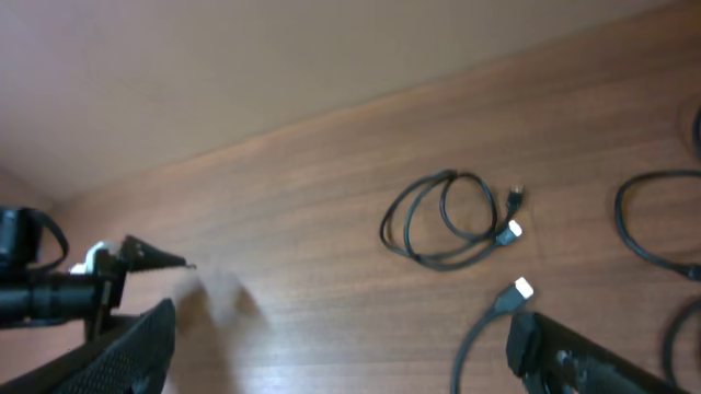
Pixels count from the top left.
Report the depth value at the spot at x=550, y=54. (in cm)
55.9 centimetres
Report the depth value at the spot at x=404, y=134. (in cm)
57.4 centimetres
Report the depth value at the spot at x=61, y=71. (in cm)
65.5 centimetres
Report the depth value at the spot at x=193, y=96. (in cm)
68.6 centimetres
